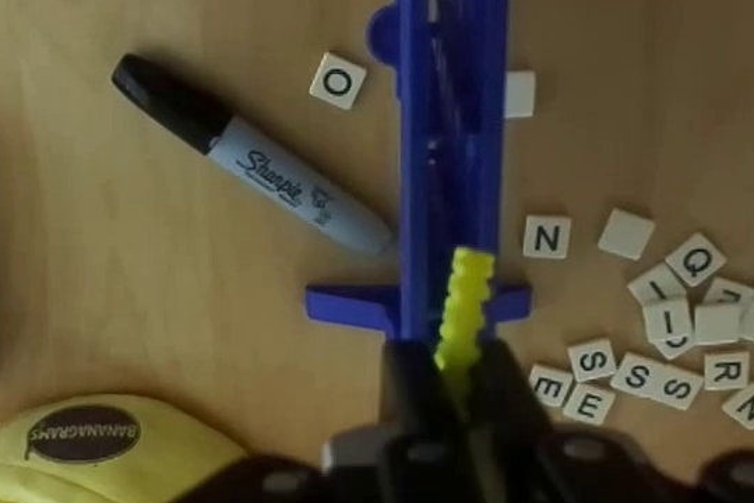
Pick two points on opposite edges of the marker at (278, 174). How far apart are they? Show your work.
Real span ≈ 13.6 cm
Opposite edges: (119, 62), (385, 249)
Span in the image = √((385 − 119)² + (249 − 62)²) = 325 px
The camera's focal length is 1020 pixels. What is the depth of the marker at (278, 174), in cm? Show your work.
Depth = focal length × real span / span in the image = 1020 × 13.6 / 325 = 42.7 cm
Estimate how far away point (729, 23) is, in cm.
39.8
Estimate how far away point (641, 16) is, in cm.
40.1
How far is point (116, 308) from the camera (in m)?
0.47
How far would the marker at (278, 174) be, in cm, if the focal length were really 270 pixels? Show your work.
Depth = focal length × real span / span in the image = 270 × 13.6 / 325 = 11.3 cm
